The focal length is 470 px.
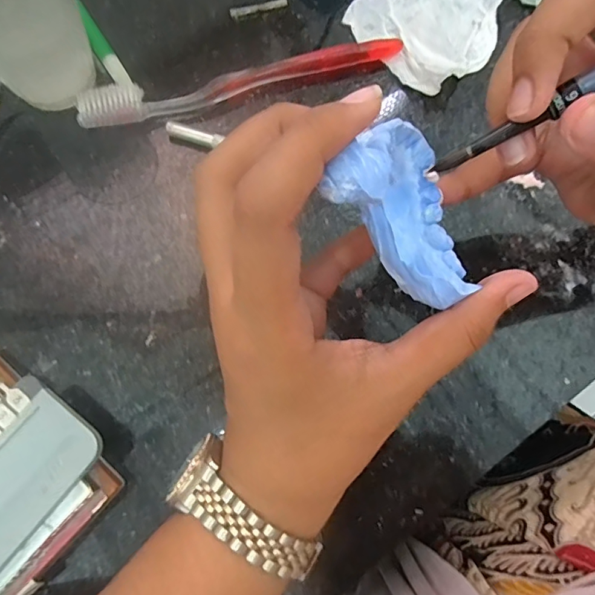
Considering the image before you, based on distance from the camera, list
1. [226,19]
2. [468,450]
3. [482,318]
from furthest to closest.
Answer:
[226,19] → [468,450] → [482,318]

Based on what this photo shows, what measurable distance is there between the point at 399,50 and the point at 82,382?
0.26 m

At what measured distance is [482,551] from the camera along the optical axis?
0.21 m

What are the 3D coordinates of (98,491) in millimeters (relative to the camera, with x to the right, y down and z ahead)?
(-86, 85, 206)

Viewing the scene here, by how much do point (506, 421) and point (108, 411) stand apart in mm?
196

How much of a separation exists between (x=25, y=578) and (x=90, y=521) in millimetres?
32

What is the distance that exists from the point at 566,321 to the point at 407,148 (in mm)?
148

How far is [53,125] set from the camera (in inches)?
10.54

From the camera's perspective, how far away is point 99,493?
0.676 ft

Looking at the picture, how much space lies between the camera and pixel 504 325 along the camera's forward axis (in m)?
0.25

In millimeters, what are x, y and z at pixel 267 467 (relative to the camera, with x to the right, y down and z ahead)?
(-10, 56, 157)

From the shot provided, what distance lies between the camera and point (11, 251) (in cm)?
25.0

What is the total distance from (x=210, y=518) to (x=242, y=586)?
2.4 cm

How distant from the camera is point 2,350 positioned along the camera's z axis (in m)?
0.24

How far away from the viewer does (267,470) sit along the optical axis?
158 millimetres

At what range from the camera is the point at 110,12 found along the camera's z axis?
0.29 metres

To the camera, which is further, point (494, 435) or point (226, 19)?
point (226, 19)

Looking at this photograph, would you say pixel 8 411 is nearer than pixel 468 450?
Yes

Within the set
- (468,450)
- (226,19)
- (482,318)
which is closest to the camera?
(482,318)

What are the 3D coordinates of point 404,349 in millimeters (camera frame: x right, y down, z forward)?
(35, 17, 154)

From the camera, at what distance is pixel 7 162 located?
0.26 m

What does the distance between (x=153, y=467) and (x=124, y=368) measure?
0.05 meters
